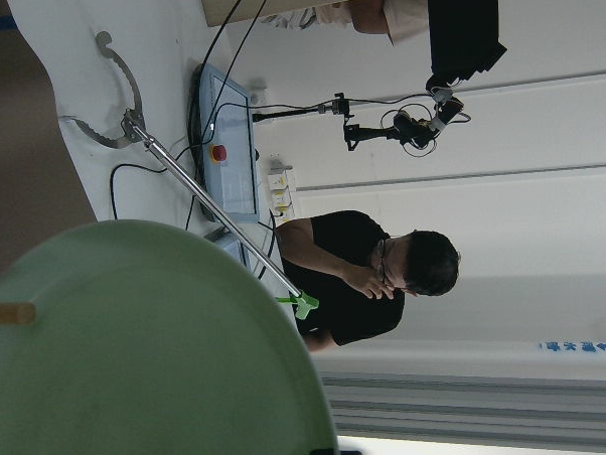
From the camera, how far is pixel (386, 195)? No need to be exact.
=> Depth: 2.50 metres.
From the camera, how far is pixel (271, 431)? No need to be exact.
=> Depth: 0.19 metres.
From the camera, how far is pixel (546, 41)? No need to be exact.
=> Depth: 2.02 metres.
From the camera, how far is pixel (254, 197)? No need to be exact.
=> Depth: 1.04 metres.
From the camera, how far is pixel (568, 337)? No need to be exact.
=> Depth: 2.56 metres.
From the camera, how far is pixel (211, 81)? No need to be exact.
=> Depth: 0.87 metres.
